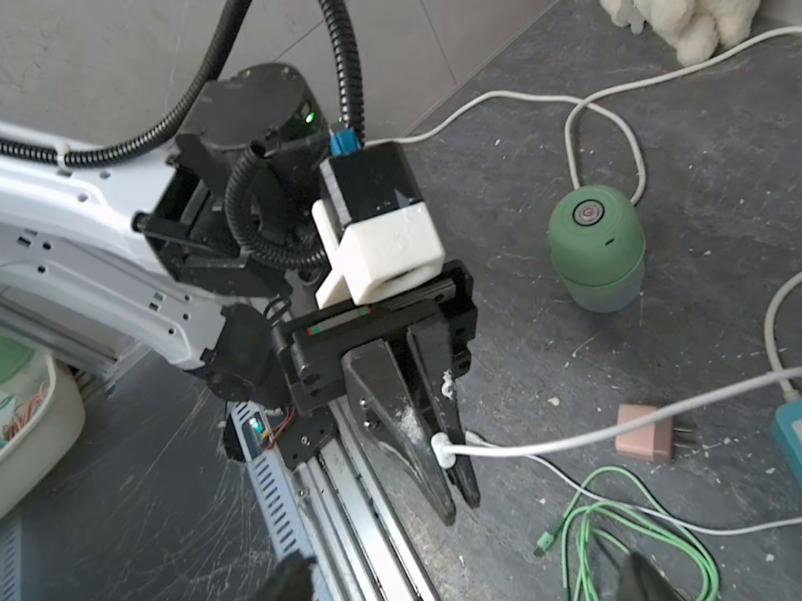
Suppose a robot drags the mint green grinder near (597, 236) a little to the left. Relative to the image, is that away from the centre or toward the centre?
toward the centre
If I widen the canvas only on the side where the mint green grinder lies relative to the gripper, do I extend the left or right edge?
right
